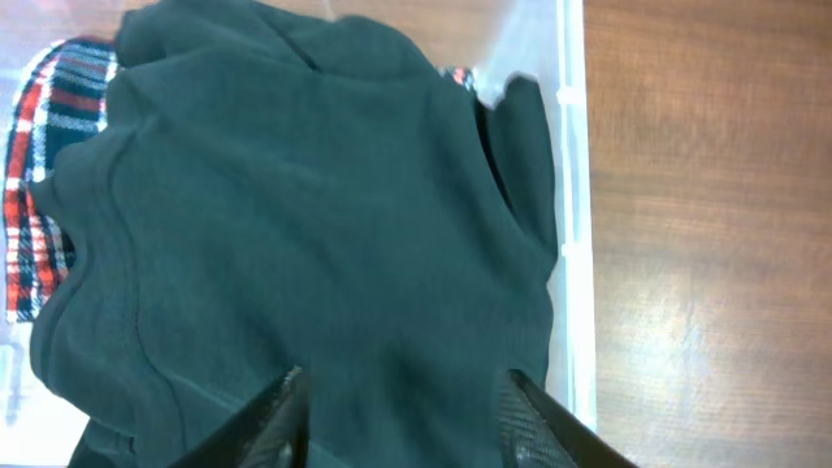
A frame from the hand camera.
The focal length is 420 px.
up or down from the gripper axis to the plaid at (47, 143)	up
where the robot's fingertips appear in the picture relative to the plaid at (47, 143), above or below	below
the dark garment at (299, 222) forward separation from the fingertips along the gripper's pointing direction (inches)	4.4
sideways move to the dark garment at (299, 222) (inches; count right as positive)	-2.1
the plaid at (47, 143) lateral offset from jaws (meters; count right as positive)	-0.176
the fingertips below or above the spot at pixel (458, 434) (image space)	above
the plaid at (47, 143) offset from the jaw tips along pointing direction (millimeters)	127
